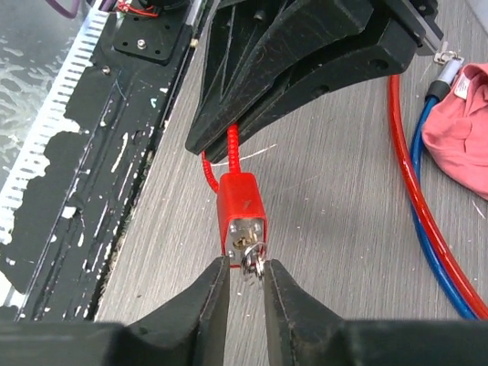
The horizontal offset in the image from the tool tip to the cloth @ column 486, row 132 is 29.0 cm right.
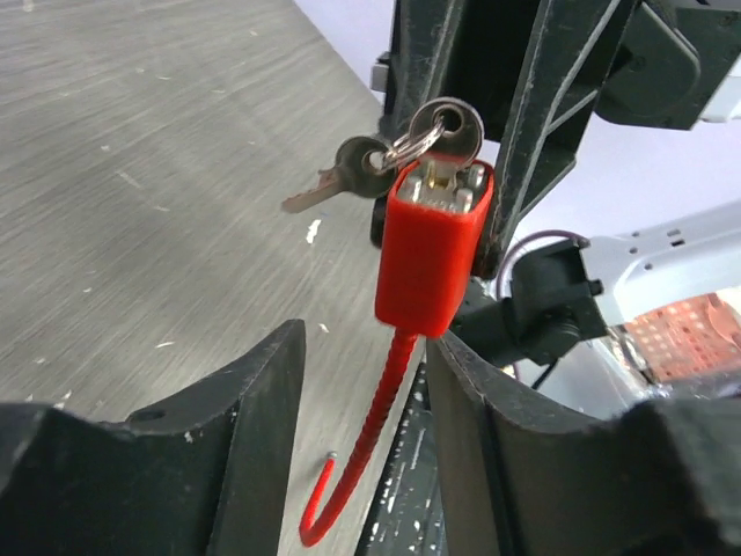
The horizontal offset in the image from the tool tip to the thick red hose @ column 382, row 404 is 0.6 cm right.
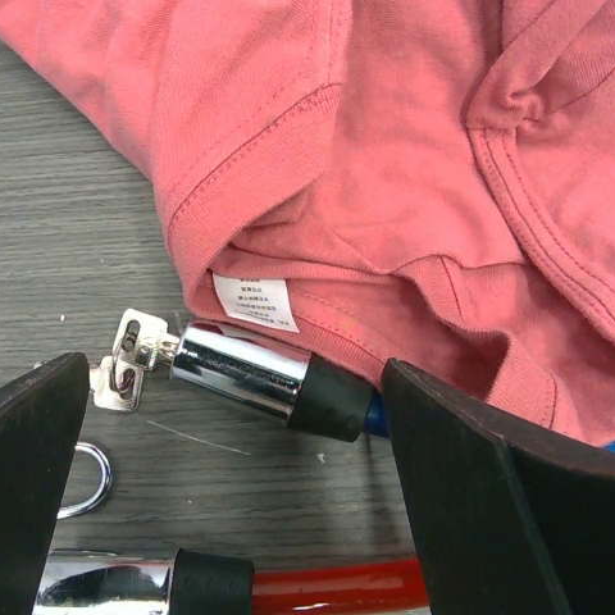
The horizontal offset in the image from the tool tip to the thick red hose @ column 378, row 588 is 4.0 cm right.
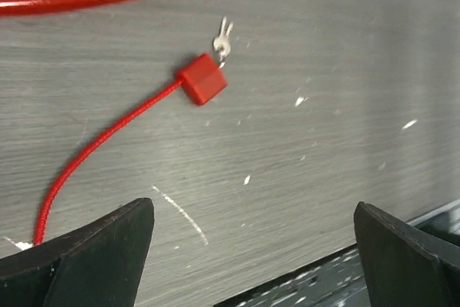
The horizontal offset in the image from the tool tip to the thick red hose @ column 19, row 3 is 14.2 cm left.
